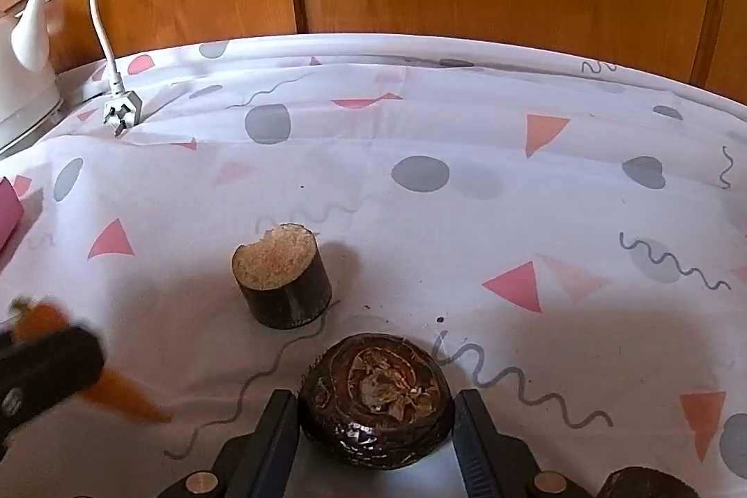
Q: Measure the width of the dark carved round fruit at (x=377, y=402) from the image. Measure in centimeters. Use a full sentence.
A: Width-wise, the dark carved round fruit at (x=377, y=402) comes in at 4.1 cm.
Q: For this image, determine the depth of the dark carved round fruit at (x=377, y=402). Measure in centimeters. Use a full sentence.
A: The camera sees the dark carved round fruit at (x=377, y=402) at a depth of 11.1 cm.
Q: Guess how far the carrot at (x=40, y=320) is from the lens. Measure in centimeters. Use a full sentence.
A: The carrot at (x=40, y=320) sits 9.8 cm from the camera.
